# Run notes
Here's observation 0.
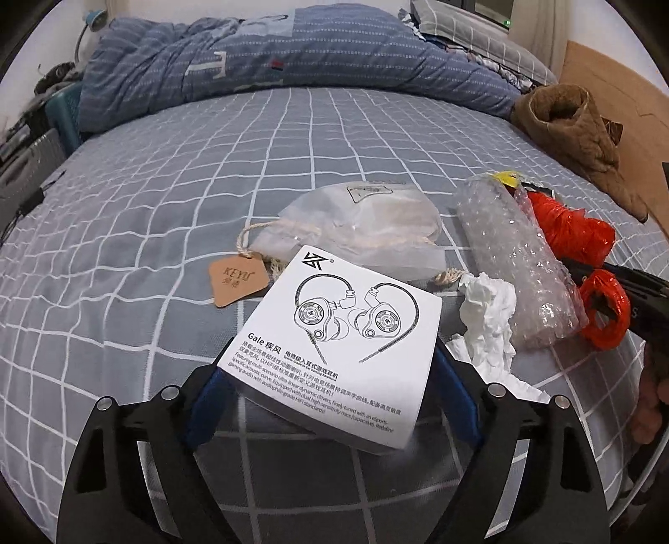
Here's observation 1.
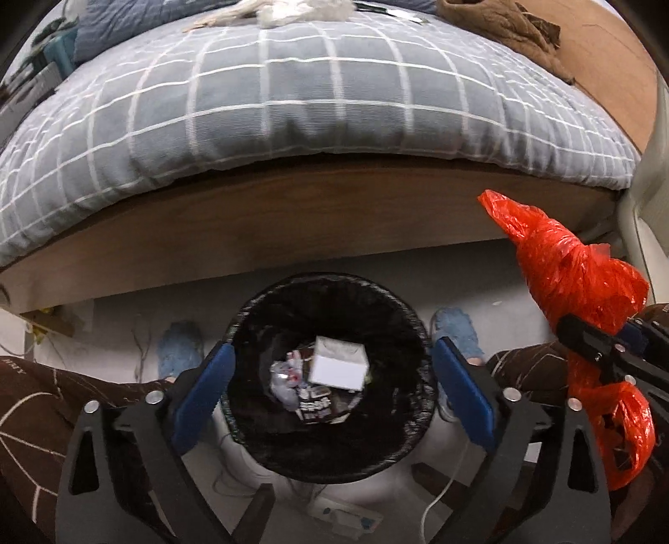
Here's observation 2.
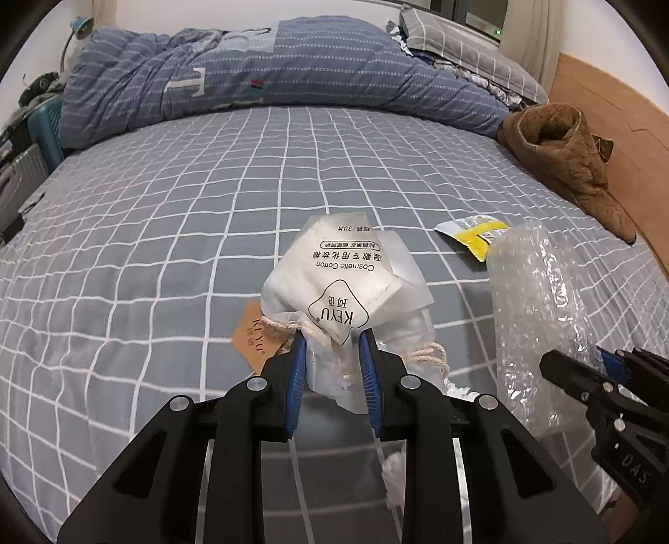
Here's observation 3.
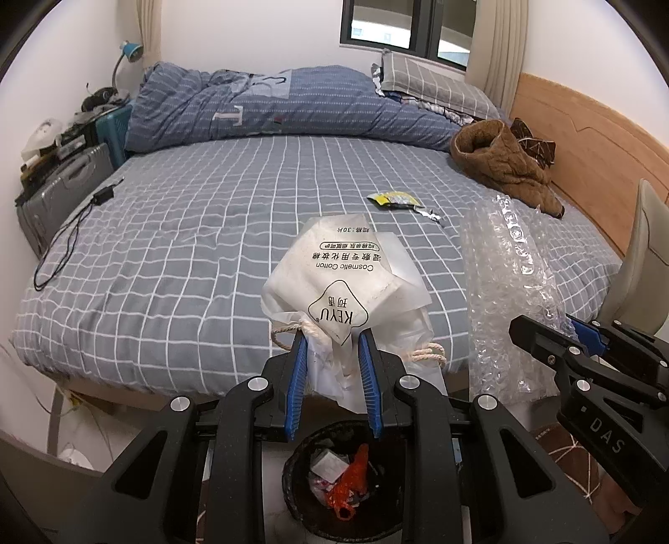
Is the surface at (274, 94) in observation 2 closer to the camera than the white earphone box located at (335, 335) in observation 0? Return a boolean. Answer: false
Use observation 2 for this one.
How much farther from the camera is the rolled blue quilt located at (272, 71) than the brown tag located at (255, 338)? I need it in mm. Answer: 325 millimeters
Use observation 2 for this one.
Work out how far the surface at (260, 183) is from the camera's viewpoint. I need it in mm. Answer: 289 millimeters
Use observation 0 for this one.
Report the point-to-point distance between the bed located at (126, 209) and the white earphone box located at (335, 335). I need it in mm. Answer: 250 millimeters
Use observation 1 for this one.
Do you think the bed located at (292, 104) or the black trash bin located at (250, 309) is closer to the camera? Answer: the bed
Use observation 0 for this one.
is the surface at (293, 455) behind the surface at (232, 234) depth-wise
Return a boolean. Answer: false
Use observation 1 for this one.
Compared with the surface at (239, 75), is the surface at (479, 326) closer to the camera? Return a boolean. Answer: false
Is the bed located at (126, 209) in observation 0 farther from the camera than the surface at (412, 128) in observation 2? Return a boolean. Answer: false
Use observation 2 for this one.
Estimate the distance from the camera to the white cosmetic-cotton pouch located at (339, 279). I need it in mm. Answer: 118 millimeters
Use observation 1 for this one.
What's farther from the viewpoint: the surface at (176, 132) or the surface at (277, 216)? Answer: the surface at (277, 216)
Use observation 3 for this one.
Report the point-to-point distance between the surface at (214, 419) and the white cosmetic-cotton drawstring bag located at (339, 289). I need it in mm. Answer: 76 millimeters
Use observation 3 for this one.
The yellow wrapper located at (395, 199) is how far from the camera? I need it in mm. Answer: 535 millimeters
